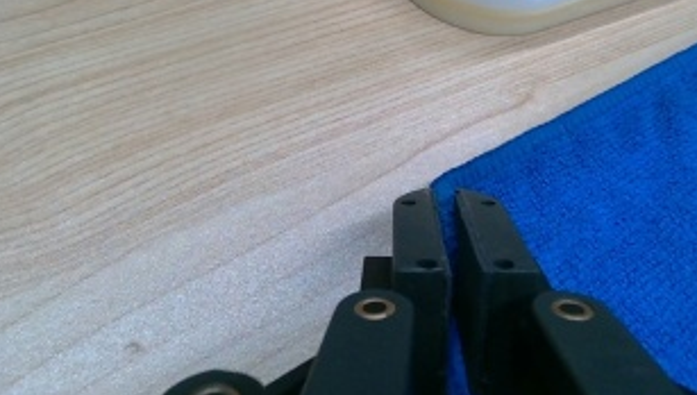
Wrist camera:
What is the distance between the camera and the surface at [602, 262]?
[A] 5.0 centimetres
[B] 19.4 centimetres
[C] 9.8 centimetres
[C]
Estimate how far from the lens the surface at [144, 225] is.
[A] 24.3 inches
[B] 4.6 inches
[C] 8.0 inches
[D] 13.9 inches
[B]
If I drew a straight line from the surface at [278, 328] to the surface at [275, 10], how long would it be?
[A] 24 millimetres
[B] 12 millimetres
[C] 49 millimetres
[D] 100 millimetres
[D]
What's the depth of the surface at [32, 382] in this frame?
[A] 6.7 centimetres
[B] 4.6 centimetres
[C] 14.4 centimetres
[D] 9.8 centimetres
[D]
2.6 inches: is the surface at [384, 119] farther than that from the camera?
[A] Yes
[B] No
[A]
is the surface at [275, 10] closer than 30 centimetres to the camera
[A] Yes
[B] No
[A]
